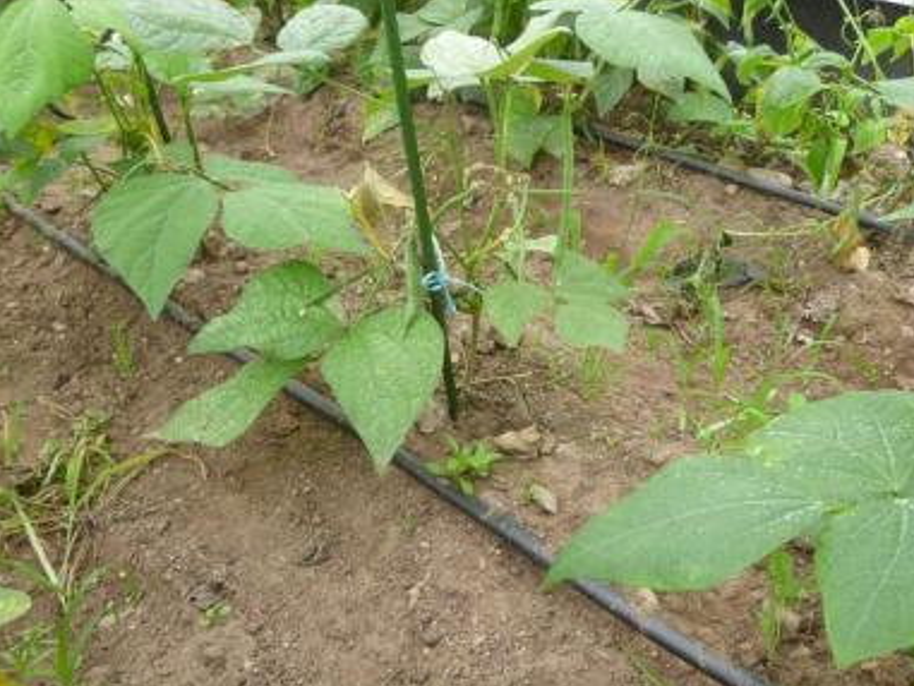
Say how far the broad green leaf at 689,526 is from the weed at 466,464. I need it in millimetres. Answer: 279 mm
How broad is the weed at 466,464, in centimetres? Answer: 4.5 cm
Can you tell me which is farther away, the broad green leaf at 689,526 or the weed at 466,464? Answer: the weed
